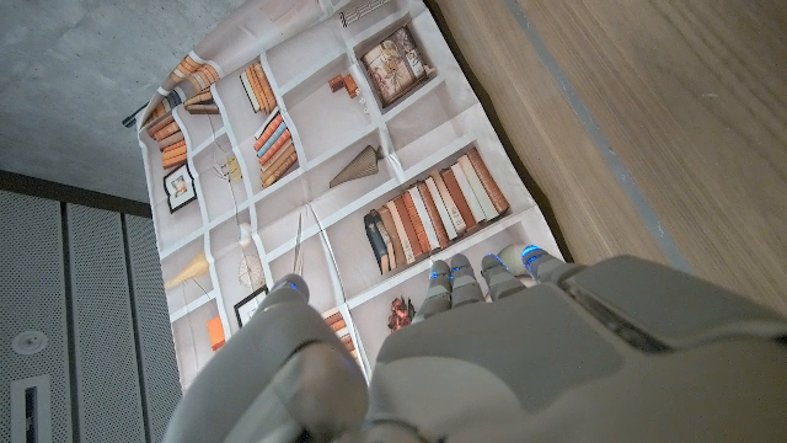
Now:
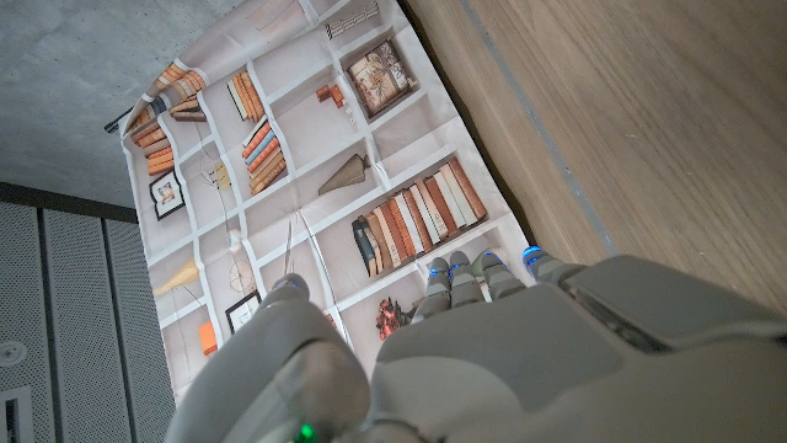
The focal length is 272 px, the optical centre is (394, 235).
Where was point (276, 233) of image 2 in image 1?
[285, 226]
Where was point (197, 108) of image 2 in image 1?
[210, 101]
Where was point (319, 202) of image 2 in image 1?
[330, 195]
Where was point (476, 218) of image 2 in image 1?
[497, 212]
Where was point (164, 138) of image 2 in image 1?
[178, 131]
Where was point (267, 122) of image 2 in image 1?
[279, 114]
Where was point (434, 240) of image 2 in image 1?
[451, 236]
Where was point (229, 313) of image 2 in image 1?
[238, 308]
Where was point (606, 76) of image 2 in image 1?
[678, 21]
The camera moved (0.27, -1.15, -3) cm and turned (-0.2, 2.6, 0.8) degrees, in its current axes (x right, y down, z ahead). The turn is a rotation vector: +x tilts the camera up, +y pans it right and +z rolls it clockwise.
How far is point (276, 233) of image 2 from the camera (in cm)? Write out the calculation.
In image 1: (285, 226)
Lens distortion: small
Corrected for the turn = (285, 226) rotated by (0.2, -2.6, -0.8) degrees = (270, 227)
Disparity in x = 270 - 276 = -6 px, too small to triangulate
Depth by eye ≈ 62.6 cm
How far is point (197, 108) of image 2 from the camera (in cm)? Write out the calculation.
In image 1: (210, 101)
Lens distortion: small, but non-square pixels can throw off triangulation
Depth by eye ≈ 73.8 cm
